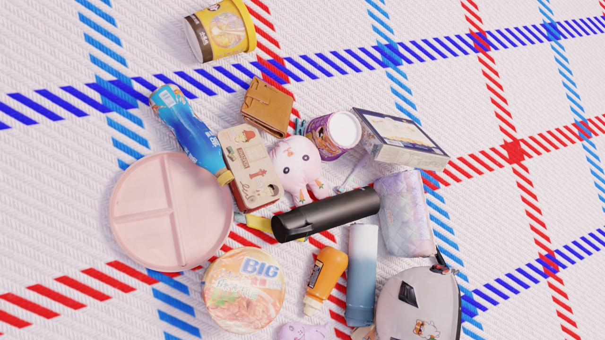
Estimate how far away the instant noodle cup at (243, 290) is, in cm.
81.0
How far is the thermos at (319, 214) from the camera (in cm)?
91.5
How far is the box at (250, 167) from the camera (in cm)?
87.9
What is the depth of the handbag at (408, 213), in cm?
97.4
